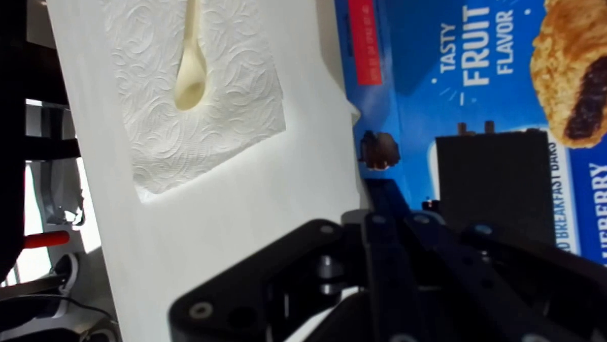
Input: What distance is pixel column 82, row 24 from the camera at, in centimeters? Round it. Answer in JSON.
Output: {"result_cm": 42}
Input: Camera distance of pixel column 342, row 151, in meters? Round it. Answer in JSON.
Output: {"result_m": 0.26}
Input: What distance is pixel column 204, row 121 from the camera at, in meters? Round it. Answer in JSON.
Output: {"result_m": 0.33}
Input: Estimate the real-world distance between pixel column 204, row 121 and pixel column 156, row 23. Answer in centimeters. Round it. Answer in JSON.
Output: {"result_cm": 12}
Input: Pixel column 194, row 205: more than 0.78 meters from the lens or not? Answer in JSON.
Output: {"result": false}
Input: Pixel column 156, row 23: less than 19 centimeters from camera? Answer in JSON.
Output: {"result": false}
